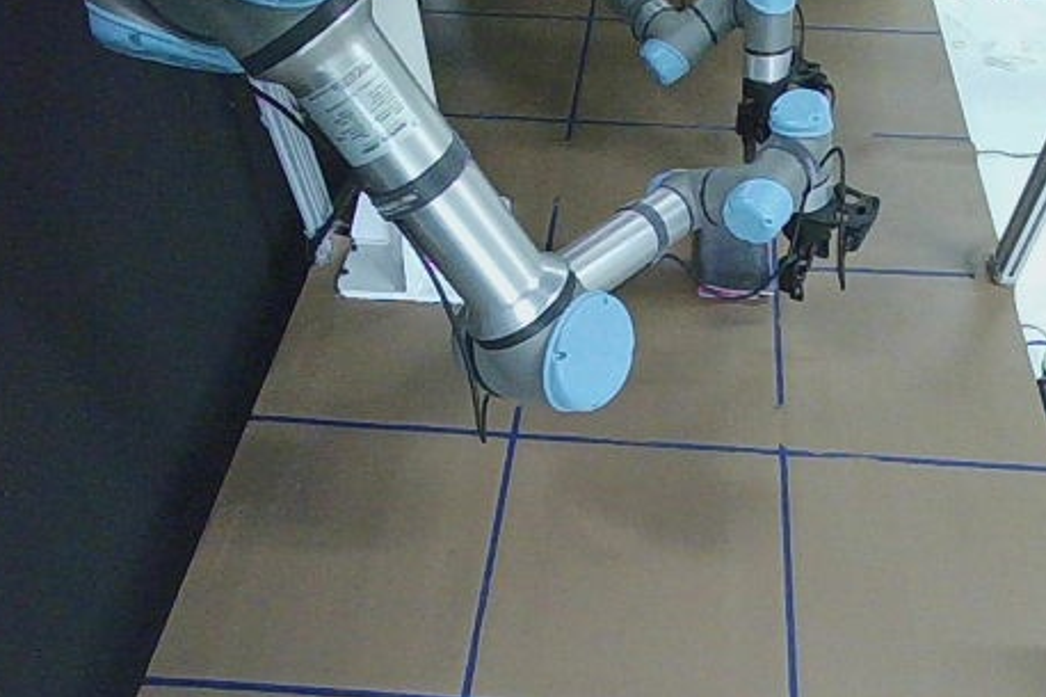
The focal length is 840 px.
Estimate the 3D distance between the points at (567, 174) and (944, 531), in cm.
96.5
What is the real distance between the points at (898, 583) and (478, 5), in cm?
165.9
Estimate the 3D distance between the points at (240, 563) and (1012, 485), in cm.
107.8
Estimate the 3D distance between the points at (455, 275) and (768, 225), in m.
0.446
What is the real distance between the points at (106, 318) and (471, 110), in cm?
95.4
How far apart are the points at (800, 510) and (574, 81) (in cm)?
113.0
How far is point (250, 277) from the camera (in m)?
1.425
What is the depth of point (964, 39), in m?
2.095
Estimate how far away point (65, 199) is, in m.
0.933
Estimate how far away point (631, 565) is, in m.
1.129
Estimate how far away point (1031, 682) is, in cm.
103.9
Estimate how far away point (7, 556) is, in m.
0.901
